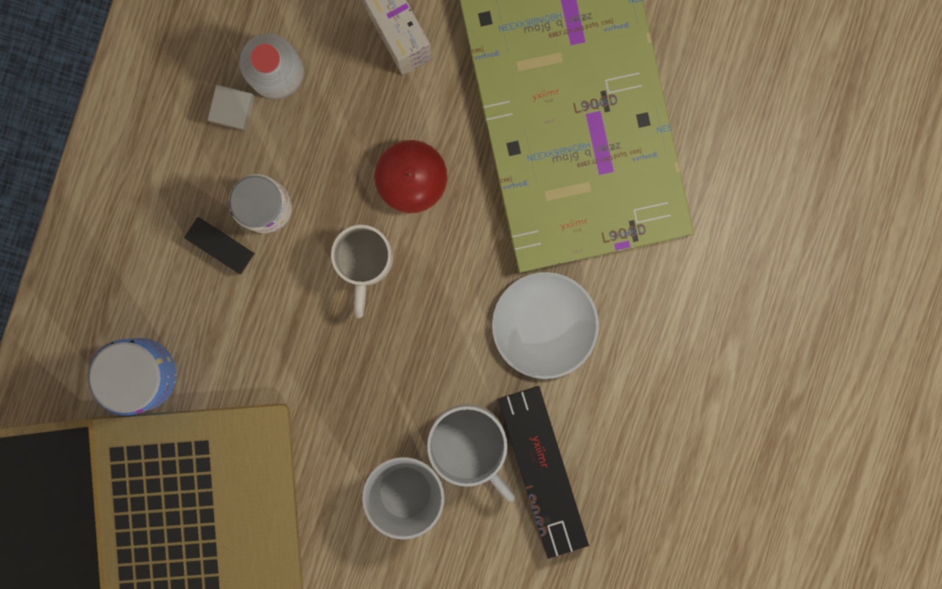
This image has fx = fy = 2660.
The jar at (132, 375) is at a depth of two hundred eighty-four centimetres.
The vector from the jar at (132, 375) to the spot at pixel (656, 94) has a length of sixty-five centimetres.
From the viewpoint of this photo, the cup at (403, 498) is two hundred ninety-eight centimetres away.
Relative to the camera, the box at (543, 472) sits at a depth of two hundred ninety-four centimetres.
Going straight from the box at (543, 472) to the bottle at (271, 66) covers fifty-four centimetres.
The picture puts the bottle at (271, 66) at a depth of two hundred eighty-two centimetres.
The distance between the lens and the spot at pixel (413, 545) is two hundred ninety-eight centimetres.
